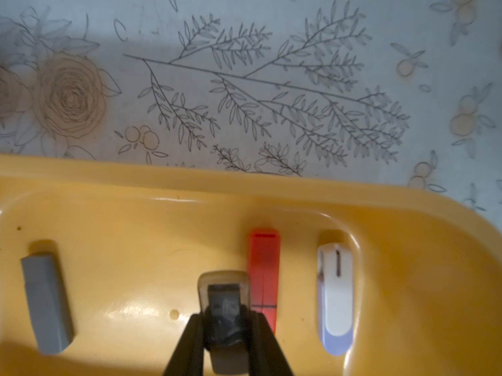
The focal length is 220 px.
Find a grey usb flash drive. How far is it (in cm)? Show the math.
Position in the image: (47, 303)
Edges: (34, 242), (58, 353)
Apparent span = √((58 − 34)² + (353 − 242)²) = 114 px
Physical span ≈ 6.2 cm
Depth = focal length × physical span / apparent span = 220 × 6.2 / 114 = 12.0 cm
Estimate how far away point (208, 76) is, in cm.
12.0
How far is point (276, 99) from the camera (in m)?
0.12
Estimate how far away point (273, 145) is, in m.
0.12
